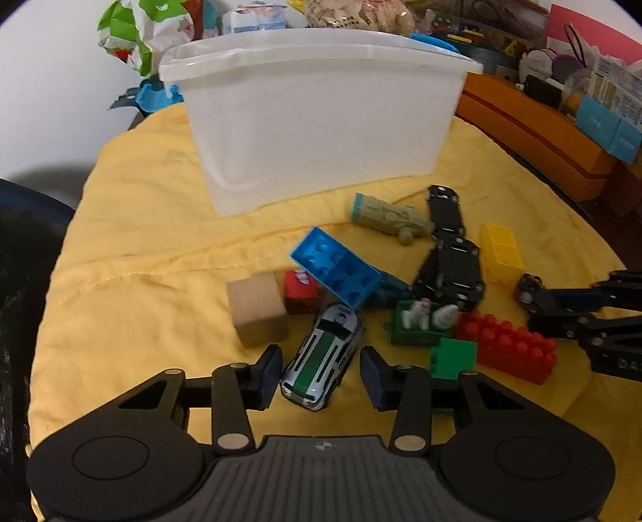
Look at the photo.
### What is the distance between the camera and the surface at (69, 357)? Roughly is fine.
15 centimetres, roughly.

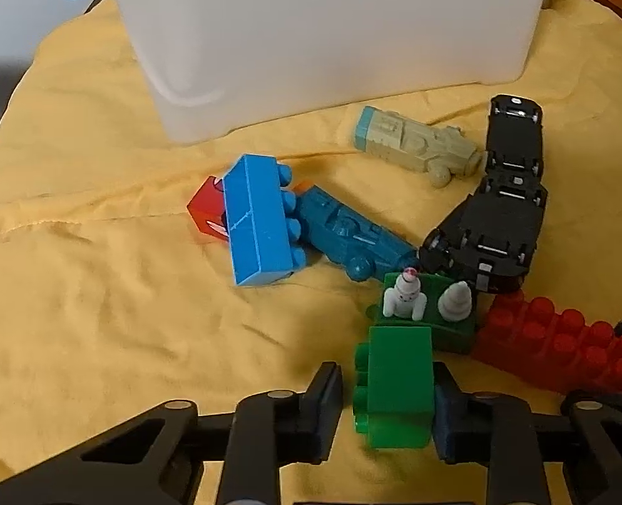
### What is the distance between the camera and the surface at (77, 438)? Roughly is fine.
16 centimetres, roughly.

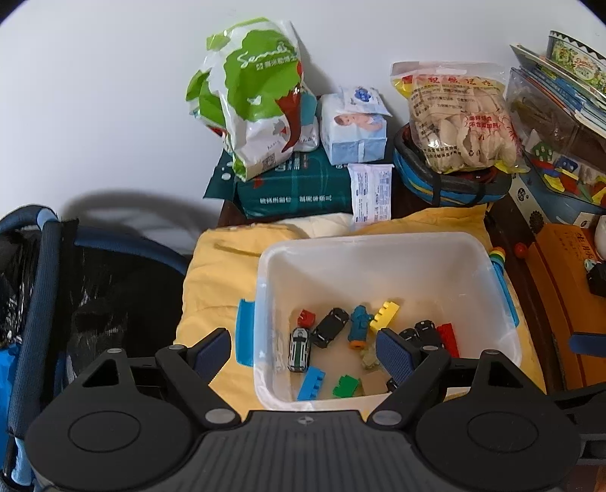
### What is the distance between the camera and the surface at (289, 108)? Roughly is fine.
42 centimetres, roughly.

